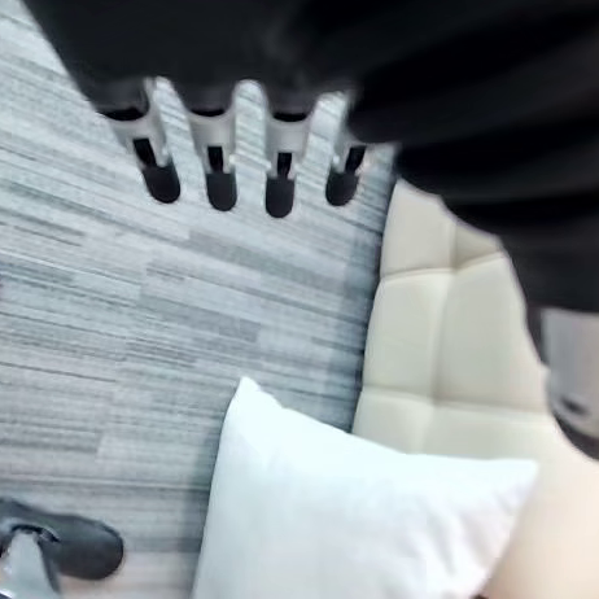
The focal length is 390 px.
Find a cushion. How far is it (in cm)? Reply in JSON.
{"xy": [322, 514], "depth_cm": 38.7}
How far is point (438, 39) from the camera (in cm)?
7.6
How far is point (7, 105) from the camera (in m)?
0.511
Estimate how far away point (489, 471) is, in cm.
36.6
